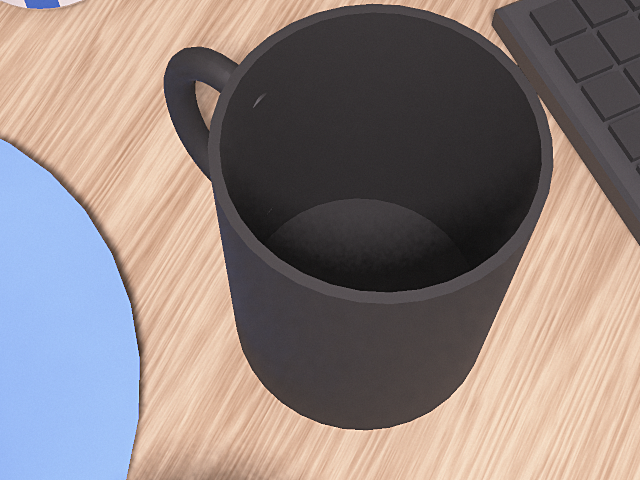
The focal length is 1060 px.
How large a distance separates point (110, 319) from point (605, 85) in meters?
0.201

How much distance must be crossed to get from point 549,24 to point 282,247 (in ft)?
0.447

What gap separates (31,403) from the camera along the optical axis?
35.4 centimetres

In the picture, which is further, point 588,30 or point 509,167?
point 588,30

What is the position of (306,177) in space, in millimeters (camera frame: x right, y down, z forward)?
(-5, -22, 368)

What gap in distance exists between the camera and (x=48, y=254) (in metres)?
0.372

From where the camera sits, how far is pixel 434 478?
0.353 m

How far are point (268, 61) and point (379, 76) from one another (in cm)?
4.3

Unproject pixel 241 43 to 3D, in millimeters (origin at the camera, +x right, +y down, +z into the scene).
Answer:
(-31, -79, 426)

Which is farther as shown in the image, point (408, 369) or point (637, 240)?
point (637, 240)

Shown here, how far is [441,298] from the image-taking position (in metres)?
0.259

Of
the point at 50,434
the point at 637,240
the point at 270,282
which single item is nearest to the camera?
the point at 270,282

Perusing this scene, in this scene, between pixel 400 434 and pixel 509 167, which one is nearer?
pixel 509 167

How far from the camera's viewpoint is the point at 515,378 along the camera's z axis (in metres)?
0.368

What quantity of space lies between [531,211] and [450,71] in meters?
0.060

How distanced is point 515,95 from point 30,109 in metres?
0.207

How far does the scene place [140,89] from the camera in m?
0.417

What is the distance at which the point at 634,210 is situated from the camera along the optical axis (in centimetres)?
38.2

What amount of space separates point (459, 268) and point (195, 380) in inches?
3.99

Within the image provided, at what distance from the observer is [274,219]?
37.7 cm

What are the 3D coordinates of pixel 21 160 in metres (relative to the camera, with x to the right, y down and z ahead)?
(-0.108, -0.029, 0.384)

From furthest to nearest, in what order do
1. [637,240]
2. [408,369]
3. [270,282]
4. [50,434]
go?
[637,240]
[50,434]
[408,369]
[270,282]

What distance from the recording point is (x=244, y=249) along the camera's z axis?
0.267 m
